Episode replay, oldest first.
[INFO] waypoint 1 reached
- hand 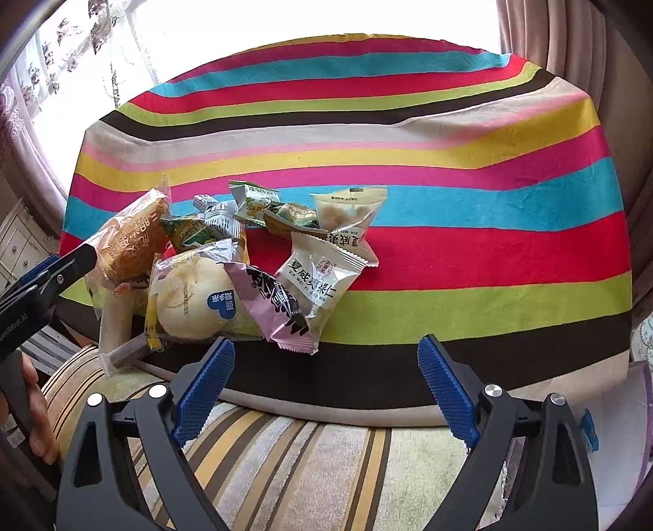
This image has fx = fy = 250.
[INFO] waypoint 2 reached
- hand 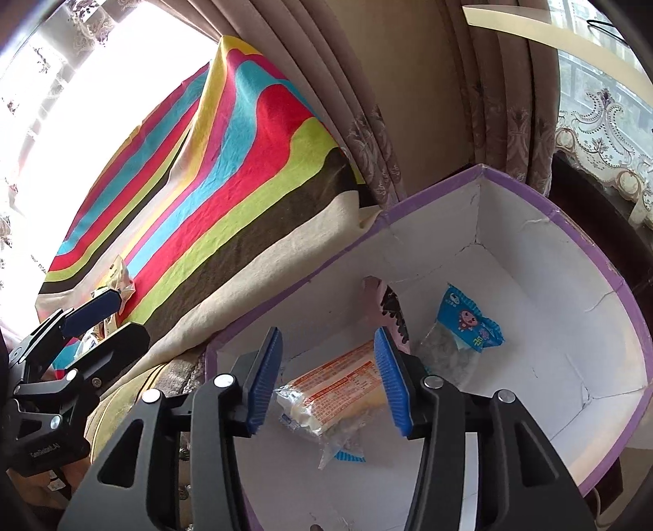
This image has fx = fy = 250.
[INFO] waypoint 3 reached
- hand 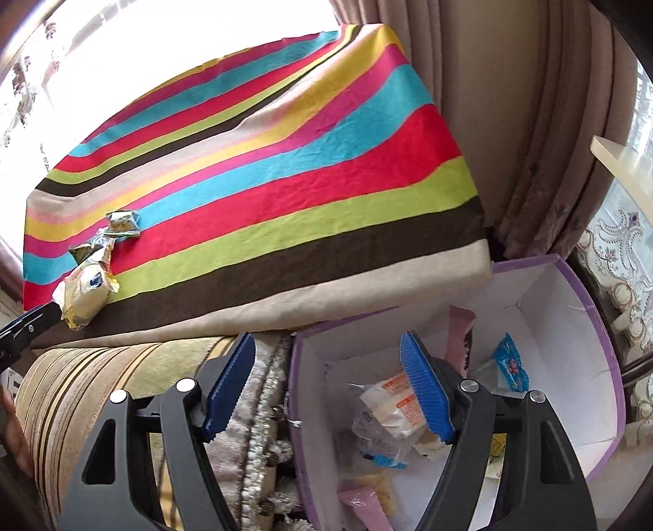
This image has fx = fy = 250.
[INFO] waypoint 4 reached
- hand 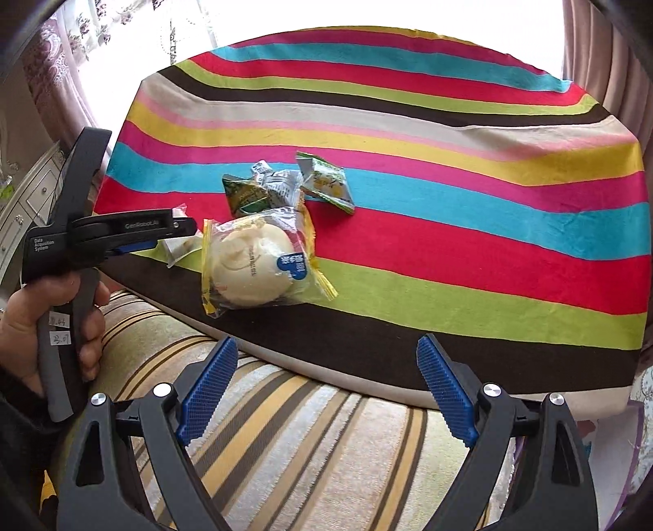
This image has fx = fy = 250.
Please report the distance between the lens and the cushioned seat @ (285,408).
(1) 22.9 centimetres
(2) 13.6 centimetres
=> 2
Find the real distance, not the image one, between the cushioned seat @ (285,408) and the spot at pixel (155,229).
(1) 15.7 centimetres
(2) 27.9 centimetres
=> 1
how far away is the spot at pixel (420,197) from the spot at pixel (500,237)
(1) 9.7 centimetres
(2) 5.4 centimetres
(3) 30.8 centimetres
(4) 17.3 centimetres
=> 1
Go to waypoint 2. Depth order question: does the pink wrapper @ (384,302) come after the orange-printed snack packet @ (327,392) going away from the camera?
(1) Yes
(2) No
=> 1
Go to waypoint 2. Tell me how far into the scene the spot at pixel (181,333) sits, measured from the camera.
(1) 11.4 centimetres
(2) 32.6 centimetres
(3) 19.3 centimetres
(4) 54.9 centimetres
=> 3
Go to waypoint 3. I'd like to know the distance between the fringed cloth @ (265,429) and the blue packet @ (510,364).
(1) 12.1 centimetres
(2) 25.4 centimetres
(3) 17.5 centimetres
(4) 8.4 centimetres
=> 2
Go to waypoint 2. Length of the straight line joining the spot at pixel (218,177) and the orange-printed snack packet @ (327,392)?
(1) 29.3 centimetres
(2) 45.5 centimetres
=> 1
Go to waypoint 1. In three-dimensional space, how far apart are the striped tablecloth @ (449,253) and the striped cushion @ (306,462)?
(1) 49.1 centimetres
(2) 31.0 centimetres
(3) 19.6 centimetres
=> 3
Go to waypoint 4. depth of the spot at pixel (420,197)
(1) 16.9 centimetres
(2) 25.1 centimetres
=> 2
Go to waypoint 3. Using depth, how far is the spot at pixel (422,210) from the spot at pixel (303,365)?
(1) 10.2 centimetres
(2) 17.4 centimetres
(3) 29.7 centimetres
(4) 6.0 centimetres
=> 2
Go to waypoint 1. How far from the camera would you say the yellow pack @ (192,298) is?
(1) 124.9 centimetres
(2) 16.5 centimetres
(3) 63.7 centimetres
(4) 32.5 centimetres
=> 2
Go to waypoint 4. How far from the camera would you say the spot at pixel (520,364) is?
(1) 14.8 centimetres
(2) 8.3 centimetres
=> 1
